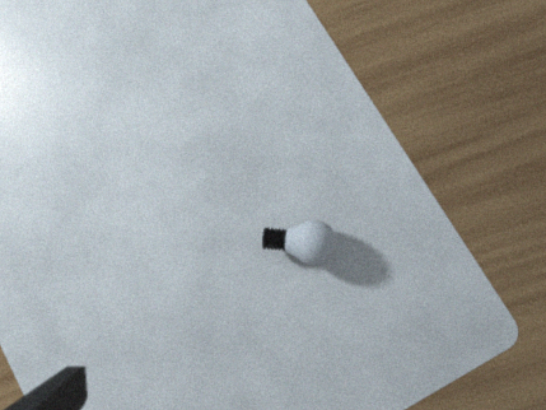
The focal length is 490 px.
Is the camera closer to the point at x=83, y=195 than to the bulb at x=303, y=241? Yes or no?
no
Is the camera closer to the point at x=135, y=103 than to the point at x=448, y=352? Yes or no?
no
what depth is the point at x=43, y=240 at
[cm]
about 33.0cm
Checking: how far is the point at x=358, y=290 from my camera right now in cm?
about 29.8cm
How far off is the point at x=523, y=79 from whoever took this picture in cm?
about 29.6cm
